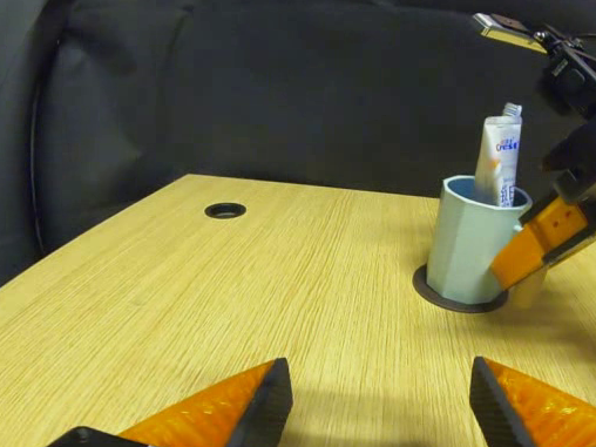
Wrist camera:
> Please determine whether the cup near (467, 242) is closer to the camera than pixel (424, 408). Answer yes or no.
no
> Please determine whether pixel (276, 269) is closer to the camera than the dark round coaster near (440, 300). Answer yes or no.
no
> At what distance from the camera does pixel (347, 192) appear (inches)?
22.0 in
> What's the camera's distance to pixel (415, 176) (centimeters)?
52.2 cm
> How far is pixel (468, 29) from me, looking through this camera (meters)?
0.389 m
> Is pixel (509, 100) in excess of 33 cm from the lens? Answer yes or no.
yes
